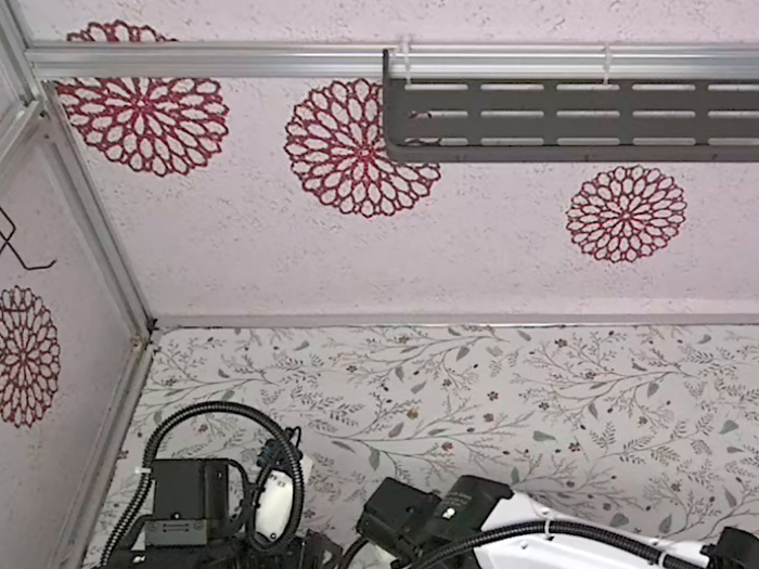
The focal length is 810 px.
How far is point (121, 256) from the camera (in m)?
1.168
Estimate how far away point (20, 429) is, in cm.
97.1
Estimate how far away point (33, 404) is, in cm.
99.6
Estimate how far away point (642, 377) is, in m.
1.173
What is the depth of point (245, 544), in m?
0.722
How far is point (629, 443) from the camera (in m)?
1.099
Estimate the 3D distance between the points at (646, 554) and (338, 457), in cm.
60.5
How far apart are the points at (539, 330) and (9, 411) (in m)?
0.713
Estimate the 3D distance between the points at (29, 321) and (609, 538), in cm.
78.8
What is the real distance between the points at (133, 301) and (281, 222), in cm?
27.4
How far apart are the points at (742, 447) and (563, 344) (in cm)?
30.0
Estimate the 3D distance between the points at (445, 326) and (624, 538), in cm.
70.1
